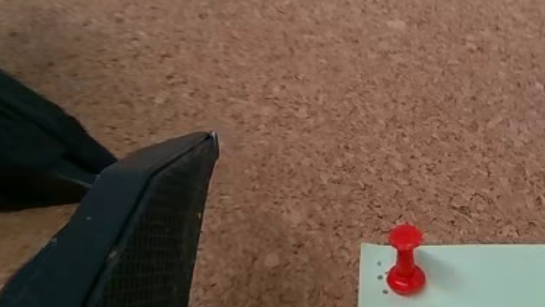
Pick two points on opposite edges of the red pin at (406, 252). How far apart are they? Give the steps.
Real size ≈ 1.5 cm
Edges: (406, 222), (406, 296)
Size in the image = 296 − 222 = 74 px
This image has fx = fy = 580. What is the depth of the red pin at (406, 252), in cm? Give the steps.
Depth = focal length × real size / size in the image = 580 × 1.5 / 74 = 11.8 cm
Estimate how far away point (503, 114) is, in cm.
15.0
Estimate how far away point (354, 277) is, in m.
0.117
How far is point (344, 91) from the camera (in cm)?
15.7
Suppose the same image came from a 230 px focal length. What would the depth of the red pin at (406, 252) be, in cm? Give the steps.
Depth = focal length × real size / size in the image = 230 × 1.5 / 74 = 4.7 cm
